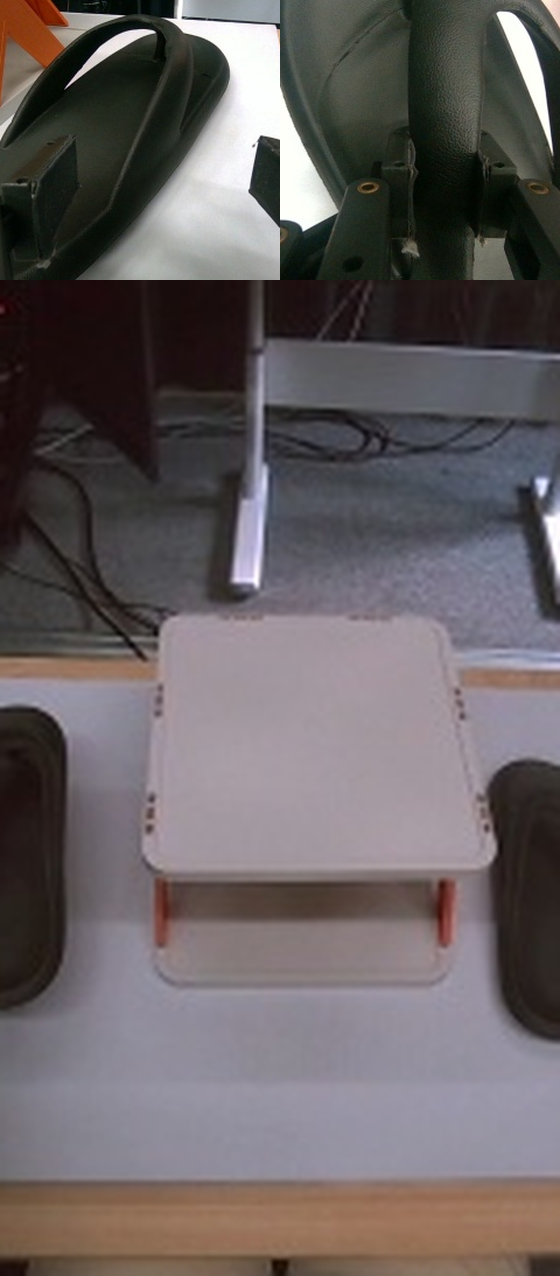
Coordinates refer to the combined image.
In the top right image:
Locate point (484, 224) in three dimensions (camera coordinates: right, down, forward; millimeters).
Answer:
(21, 27, 82)

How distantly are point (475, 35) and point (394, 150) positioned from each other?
4.7cm

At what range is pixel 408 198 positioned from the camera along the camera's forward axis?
0.08 meters

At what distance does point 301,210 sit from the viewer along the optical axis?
17.4cm

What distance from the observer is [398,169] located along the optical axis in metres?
0.08

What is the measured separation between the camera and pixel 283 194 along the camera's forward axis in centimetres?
17.2

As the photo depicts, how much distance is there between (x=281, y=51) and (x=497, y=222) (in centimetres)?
9.8

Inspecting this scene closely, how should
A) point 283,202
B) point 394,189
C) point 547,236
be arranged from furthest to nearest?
point 283,202 → point 394,189 → point 547,236

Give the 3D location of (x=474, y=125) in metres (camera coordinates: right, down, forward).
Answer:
(0.018, -0.005, 0.087)

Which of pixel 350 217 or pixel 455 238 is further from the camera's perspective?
pixel 455 238

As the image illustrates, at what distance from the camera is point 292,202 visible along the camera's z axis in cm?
17.3

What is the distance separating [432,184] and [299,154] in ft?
0.41

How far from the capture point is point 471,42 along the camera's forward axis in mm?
85

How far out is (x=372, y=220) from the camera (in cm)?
6.0

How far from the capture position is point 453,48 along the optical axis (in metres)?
0.08

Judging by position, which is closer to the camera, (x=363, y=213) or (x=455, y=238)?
(x=363, y=213)
